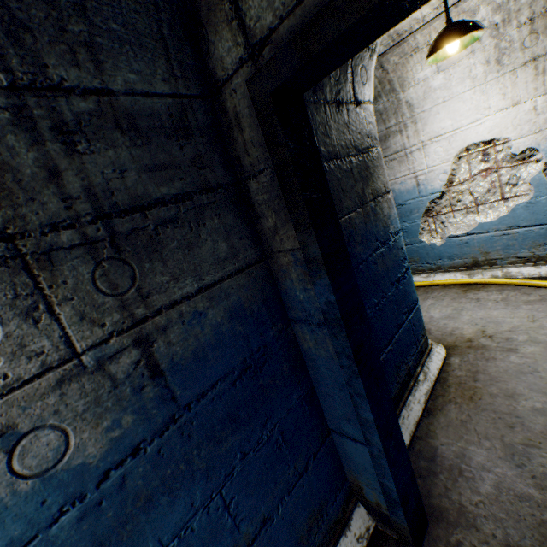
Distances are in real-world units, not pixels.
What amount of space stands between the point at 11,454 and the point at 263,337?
795 millimetres

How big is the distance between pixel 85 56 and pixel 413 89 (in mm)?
3695

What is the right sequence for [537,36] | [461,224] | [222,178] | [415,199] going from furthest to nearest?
[415,199], [461,224], [537,36], [222,178]

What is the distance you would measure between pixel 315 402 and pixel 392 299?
1.07 metres

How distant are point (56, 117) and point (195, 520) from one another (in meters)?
1.29

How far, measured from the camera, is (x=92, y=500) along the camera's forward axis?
0.73 meters

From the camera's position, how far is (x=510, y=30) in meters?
2.60

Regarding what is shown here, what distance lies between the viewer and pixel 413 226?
13.0ft

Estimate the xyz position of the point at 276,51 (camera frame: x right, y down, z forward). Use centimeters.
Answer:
(1, -65, 80)

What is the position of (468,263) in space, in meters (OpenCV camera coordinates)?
(2.63, -0.13, 3.69)

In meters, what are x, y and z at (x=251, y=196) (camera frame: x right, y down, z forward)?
(-0.09, -0.32, 1.14)

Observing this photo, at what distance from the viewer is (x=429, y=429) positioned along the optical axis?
192 centimetres

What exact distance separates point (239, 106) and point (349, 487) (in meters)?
1.94

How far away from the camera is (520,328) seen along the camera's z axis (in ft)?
8.32

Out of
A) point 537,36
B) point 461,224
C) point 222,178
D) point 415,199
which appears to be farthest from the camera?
point 415,199

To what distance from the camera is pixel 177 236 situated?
0.95m

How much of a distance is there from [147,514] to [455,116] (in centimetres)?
428

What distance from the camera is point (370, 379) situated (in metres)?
1.15

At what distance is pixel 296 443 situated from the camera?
1256mm

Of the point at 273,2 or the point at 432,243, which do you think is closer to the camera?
the point at 273,2

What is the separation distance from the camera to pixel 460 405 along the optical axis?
6.59 ft
